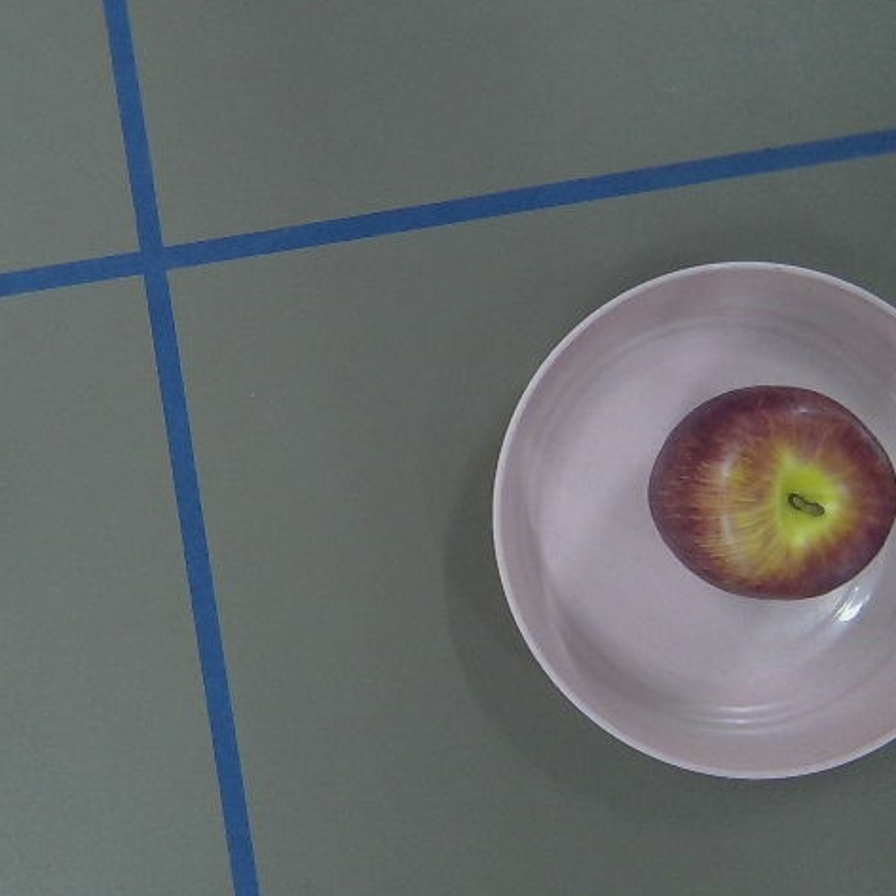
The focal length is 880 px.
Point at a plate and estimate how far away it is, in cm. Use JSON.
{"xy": [722, 684], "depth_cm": 36.2}
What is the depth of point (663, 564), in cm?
36.5
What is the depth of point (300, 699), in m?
0.371
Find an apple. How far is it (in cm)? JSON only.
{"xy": [771, 488], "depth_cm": 30.0}
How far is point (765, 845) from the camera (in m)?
0.363
